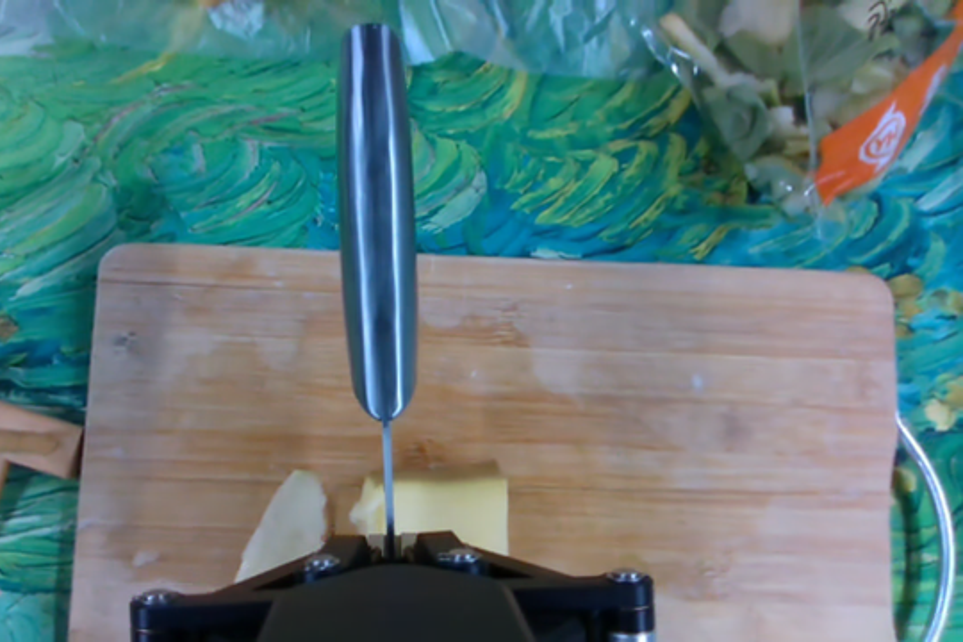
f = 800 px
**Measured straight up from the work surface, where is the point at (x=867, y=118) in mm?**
Its height is 51 millimetres.

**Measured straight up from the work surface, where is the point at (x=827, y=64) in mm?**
It's 47 millimetres up.

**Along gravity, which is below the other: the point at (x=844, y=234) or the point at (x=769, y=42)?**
The point at (x=844, y=234) is lower.

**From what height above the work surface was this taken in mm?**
It's 349 millimetres up.

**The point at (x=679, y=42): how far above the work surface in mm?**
Its height is 18 millimetres.

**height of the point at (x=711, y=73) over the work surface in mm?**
It's 24 millimetres up.

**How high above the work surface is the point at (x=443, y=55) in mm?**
Its height is 0 millimetres.

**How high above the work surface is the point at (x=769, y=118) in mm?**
It's 37 millimetres up.

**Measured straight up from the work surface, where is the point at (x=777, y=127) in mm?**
It's 38 millimetres up.

